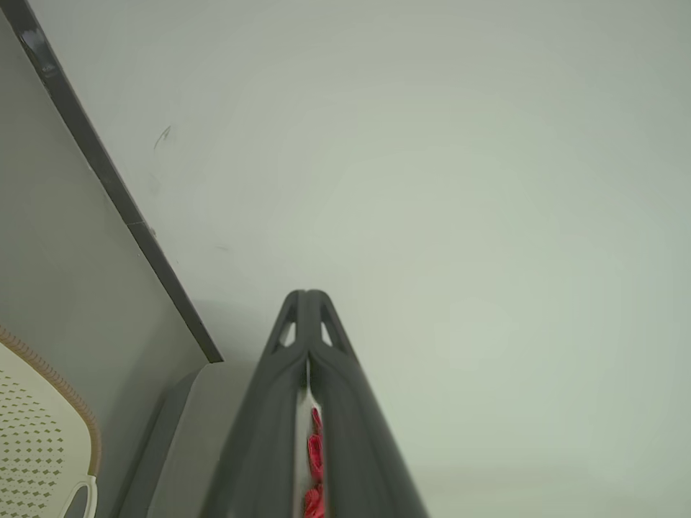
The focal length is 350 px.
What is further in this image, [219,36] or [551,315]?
[551,315]

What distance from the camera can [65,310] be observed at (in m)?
0.593

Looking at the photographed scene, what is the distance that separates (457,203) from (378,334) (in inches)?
14.67

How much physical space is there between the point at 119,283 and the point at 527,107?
0.875 m

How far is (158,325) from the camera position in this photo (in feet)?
2.835

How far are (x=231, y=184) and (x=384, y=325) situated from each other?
1.583 ft

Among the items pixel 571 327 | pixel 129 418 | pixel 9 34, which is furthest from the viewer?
pixel 571 327

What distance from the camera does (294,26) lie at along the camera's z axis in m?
0.586

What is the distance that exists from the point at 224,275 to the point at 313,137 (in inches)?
15.14

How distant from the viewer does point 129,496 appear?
0.610 m

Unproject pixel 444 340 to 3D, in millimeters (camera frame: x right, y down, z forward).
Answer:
(242, 202, 871)

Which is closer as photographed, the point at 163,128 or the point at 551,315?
the point at 163,128

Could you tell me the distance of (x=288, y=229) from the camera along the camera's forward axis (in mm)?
767

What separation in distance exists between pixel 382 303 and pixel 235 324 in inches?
15.38

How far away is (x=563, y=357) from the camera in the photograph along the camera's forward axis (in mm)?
865

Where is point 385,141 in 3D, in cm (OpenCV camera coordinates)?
(7.5, -22.1, 68.2)

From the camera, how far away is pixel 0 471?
38.4cm

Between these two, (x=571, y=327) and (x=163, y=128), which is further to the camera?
(x=571, y=327)

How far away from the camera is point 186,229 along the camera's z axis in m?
0.761

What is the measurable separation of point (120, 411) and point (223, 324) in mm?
308

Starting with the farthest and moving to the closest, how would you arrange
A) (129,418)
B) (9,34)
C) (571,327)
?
(571,327)
(129,418)
(9,34)

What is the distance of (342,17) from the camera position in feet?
1.921

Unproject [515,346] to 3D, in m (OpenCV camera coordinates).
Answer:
(0.406, 0.212, 0.863)
